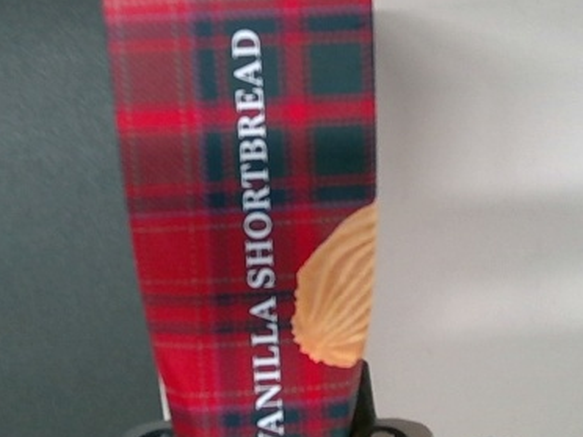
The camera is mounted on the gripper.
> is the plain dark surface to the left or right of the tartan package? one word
Left
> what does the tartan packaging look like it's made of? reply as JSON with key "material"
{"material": "cardboard"}
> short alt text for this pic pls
Red tartan vanilla shortbread package, close up
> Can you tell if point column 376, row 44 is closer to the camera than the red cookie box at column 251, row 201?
no
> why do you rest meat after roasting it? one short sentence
Resting lets the juices settle back into the meat so it stays moist when cut.
